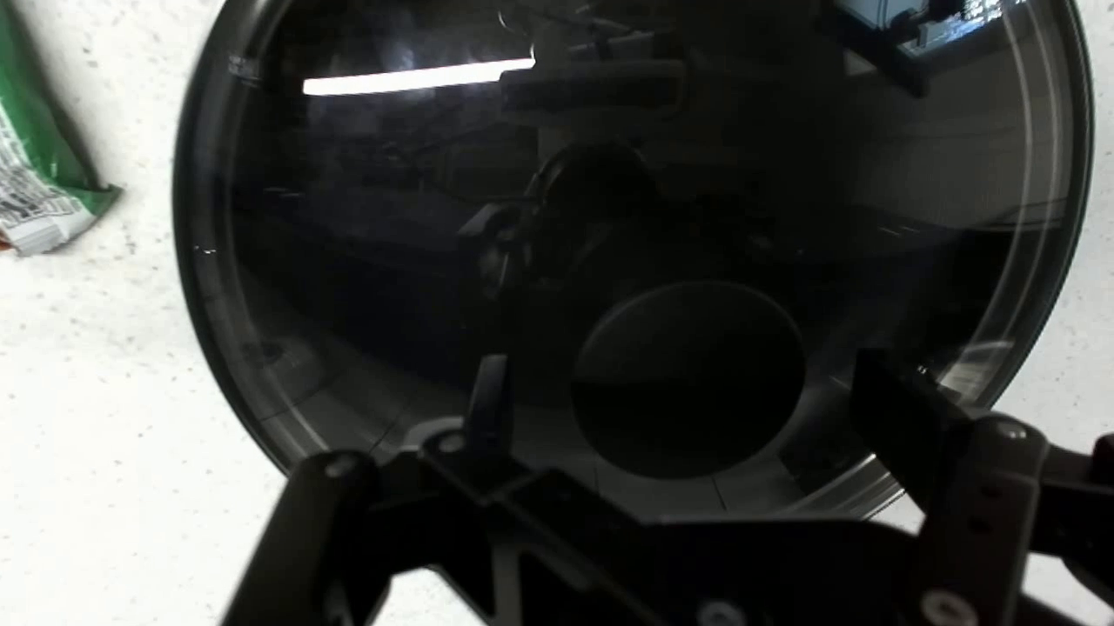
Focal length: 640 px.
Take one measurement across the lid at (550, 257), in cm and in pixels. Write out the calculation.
Physical size ≈ 27.8 cm
Edges: (180, 257), (1069, 257)
Size in pixels = 1069 - 180 = 889 px
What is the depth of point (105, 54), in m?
0.216
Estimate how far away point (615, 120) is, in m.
0.236
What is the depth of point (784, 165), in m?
0.246
